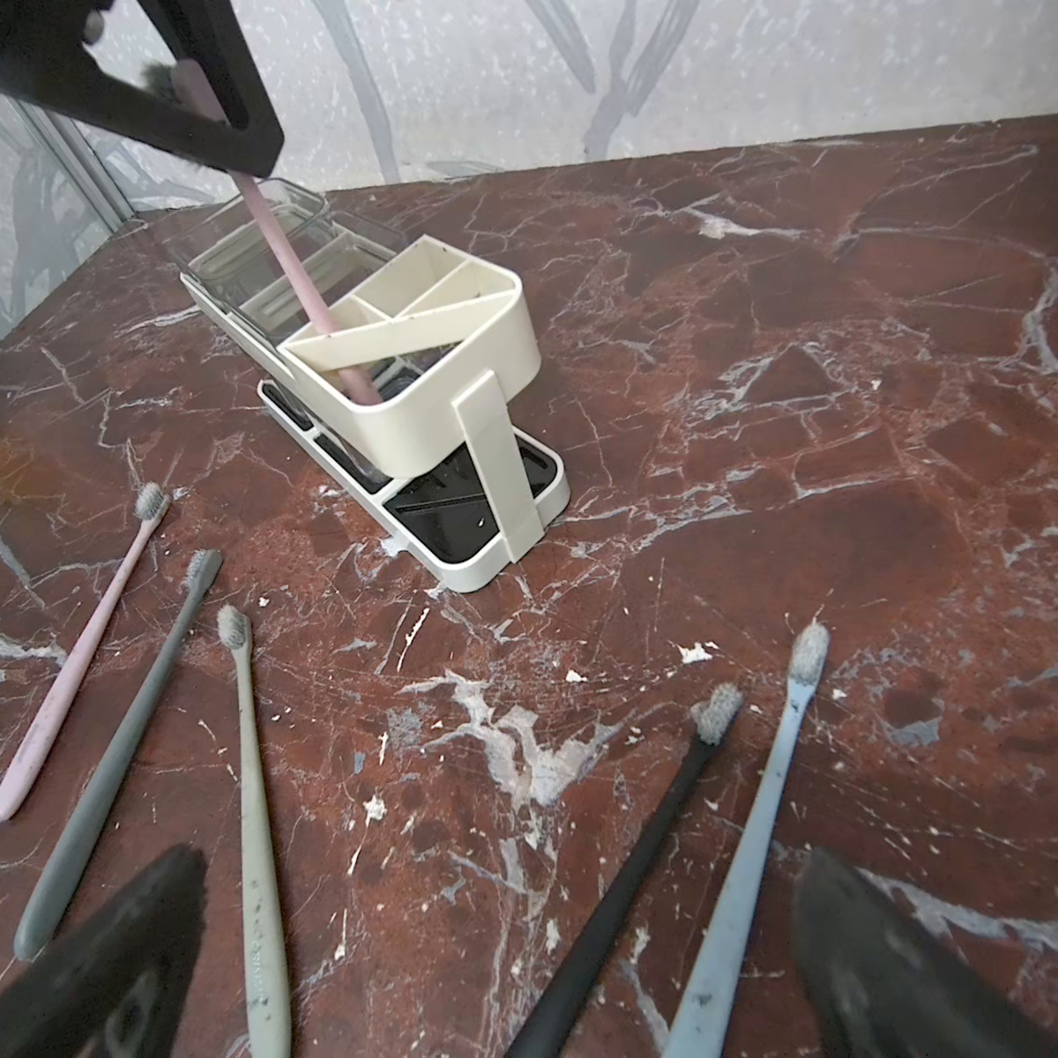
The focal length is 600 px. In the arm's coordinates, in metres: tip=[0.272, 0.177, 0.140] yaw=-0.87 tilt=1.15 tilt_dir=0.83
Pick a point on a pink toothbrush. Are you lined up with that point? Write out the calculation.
Pink toothbrush: pixel (299, 274)
Spot straight below the gripper: (600, 958)
Error right in the picture ≈ -0.076 m
Error up in the picture ≈ 0.188 m
Picture right, in the arm's axes = (cos(yaw), sin(yaw)) = (cos(-0.87), sin(-0.87)) = (0.645, -0.764)
Picture up, in the arm's axes = (-sin(yaw), cos(yaw)) = (0.764, 0.645)
Move = error right × picture right + error up × picture up = -0.076 × (0.645, -0.764) + 0.188 × (0.764, 0.645) = (0.095, 0.179) m
Target = tip + move = (0.272, 0.177) + (0.095, 0.179) = (0.367, 0.356) m
Length of the move = √(0.095² + 0.179²) = 0.203 m
Lined up (within 0.02 m)? 0.203 ≥ 0.02, so no
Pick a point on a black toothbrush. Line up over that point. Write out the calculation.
Black toothbrush: pixel (627, 871)
Spot straight below the gripper: (600, 958)
Error right in the picture ≈ 0.011 m
Error up in the picture ≈ 0.024 m
Picture right, in the arm's axes = (cos(yaw), sin(yaw)) = (cos(-0.87), sin(-0.87)) = (0.645, -0.764)
Picture up, in the arm's axes = (-sin(yaw), cos(yaw)) = (0.764, 0.645)
Move = error right × picture right + error up × picture up = 0.011 × (0.645, -0.764) + 0.024 × (0.764, 0.645) = (0.025, 0.007) m
Target = tip + move = (0.272, 0.177) + (0.025, 0.007) = (0.297, 0.184) m
Length of the move = √(0.025² + 0.007²) = 0.026 m
Lined up before the move (within 0.02 m)? 0.026 ≥ 0.02, so no
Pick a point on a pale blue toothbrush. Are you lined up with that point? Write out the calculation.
Pale blue toothbrush: pixel (756, 823)
Spot straight below the gripper: (600, 958)
Error right in the picture ≈ 0.056 m
Error up in the picture ≈ 0.035 m
Picture right, in the arm's axes = (cos(yaw), sin(yaw)) = (cos(-0.87), sin(-0.87)) = (0.645, -0.764)
Picture up, in the arm's axes = (-sin(yaw), cos(yaw)) = (0.764, 0.645)
Move = error right × picture right + error up × picture up = 0.056 × (0.645, -0.764) + 0.035 × (0.764, 0.645) = (0.063, -0.020) m
Target = tip + move = (0.272, 0.177) + (0.063, -0.020) = (0.335, 0.157) m
Length of the move = √(0.063² + (-0.020)²) = 0.066 m
Lined up (within 0.02 m)? 0.066 ≥ 0.02, so no
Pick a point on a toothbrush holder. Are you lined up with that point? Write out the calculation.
Toothbrush holder: pixel (490, 340)
Spot straight below the gripper: (600, 958)
Error right in the picture ≈ -0.010 m
Error up in the picture ≈ 0.167 m
Picture right, in the arm's axes = (cos(yaw), sin(yaw)) = (cos(-0.87), sin(-0.87)) = (0.645, -0.764)
Picture up, in the arm's axes = (-sin(yaw), cos(yaw)) = (0.764, 0.645)
Move = error right × picture right + error up × picture up = -0.010 × (0.645, -0.764) + 0.167 × (0.764, 0.645) = (0.121, 0.115) m
Target = tip + move = (0.272, 0.177) + (0.121, 0.115) = (0.393, 0.292) m
Length of the move = √(0.121² + 0.115²) = 0.167 m
Lined up (within 0.02 m)? 0.167 ≥ 0.02, so no
